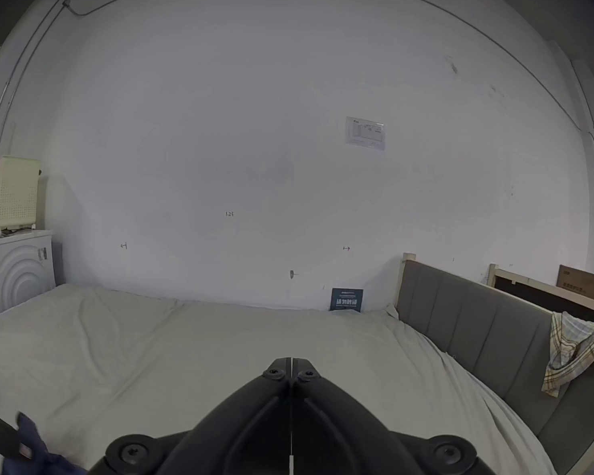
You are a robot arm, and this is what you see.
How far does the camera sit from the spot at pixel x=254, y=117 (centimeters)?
109.2 centimeters
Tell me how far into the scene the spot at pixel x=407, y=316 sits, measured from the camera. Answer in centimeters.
97.0 centimeters
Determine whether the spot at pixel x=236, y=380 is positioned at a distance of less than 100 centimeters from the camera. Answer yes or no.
yes
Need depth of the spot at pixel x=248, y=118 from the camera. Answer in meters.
1.089 meters
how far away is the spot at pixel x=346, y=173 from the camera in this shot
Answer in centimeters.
114.9 centimeters
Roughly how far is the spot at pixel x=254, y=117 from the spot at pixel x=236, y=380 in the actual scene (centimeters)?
117.0 centimeters
